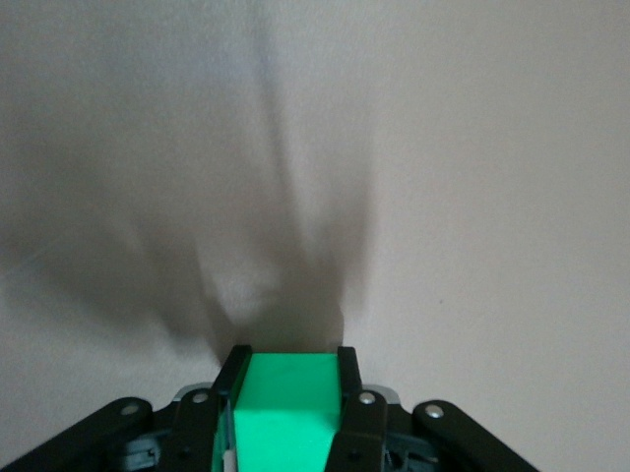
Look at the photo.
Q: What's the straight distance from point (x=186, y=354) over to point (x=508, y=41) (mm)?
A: 177 millimetres.
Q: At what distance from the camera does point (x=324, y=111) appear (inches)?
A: 6 inches.
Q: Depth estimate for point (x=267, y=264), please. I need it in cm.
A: 15 centimetres.
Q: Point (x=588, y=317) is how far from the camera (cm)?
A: 19 centimetres.
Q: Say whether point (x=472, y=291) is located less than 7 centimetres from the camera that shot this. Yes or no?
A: No.
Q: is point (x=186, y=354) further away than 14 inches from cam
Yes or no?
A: No.
